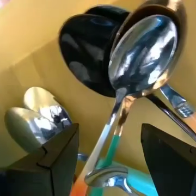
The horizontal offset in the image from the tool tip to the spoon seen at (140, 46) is 1.4 centimetres to the right.
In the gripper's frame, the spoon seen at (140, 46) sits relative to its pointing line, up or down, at 5.0 centimetres up.
